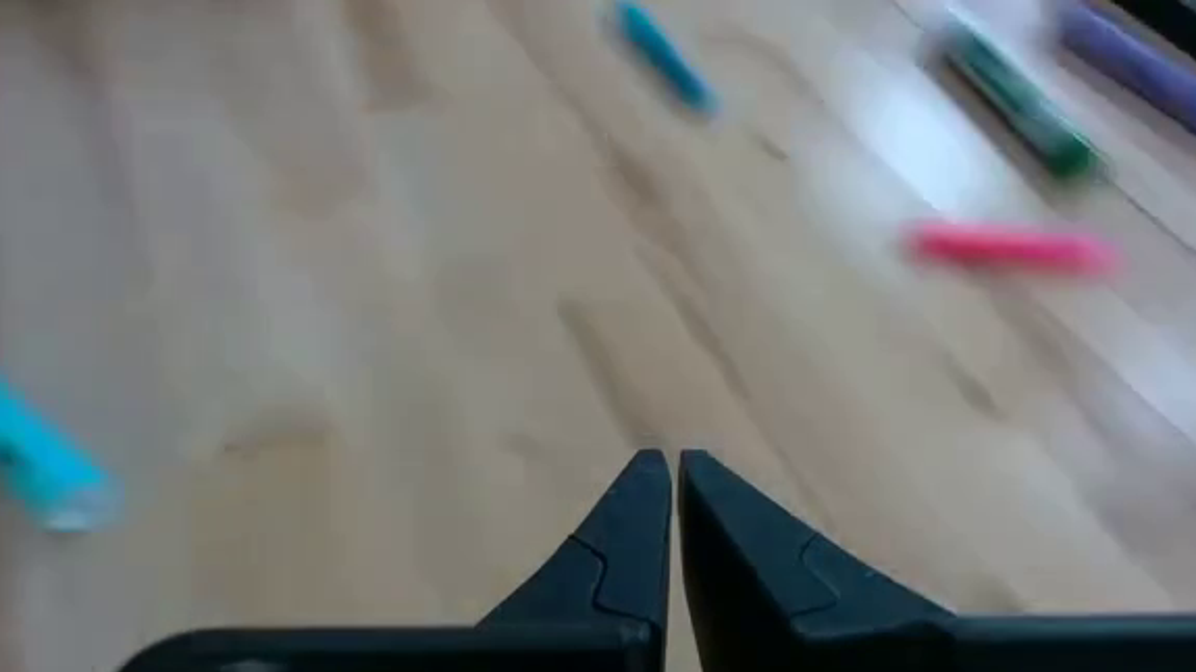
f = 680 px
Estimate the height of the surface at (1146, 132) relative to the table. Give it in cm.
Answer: 0.0
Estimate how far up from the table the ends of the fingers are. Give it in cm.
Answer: 10.7
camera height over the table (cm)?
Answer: 20.9
